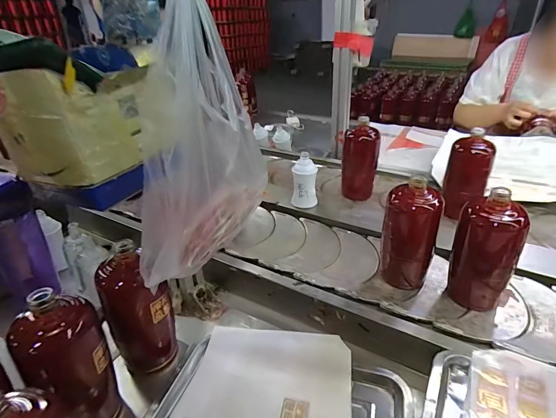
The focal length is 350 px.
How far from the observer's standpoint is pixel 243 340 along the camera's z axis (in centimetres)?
50.6

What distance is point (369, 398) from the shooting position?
17.44 inches

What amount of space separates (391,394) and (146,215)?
1.207 ft

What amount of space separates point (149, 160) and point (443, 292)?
18.97 inches

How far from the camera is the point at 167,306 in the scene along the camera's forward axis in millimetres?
458

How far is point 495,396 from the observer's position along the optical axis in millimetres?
395

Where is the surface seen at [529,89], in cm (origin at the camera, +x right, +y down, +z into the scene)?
(79.7, -37.7, 112.0)

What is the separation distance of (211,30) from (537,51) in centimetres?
113.7

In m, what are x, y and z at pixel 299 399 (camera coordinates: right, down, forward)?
(0.027, 0.239, 0.446)

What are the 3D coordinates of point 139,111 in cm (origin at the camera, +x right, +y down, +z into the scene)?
(-14.4, -10.1, 36.9)

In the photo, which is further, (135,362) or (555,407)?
(135,362)

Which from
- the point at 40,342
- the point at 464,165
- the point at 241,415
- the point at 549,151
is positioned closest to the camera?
the point at 40,342

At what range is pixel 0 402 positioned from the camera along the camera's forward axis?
260 mm

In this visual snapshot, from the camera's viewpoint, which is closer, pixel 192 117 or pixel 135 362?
pixel 192 117

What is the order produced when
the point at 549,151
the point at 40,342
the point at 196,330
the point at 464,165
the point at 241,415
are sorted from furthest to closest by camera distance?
the point at 549,151 > the point at 464,165 > the point at 196,330 > the point at 241,415 > the point at 40,342

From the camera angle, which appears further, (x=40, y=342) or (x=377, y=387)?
(x=377, y=387)

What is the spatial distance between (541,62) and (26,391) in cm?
138.8

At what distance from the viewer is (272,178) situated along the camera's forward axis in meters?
0.921

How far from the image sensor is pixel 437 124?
1.751 m

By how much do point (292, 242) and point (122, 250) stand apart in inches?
13.64

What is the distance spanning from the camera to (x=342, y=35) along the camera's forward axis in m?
0.893

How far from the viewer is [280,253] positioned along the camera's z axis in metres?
0.669

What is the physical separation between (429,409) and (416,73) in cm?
222.2
